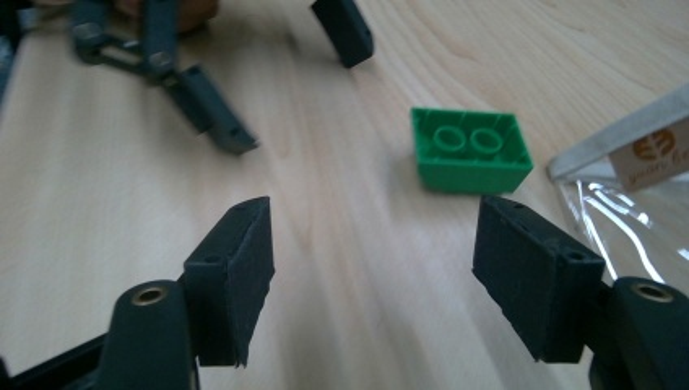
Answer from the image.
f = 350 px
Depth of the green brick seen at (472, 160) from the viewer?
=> about 14.8 centimeters
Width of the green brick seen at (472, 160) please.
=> about 4.7 centimeters
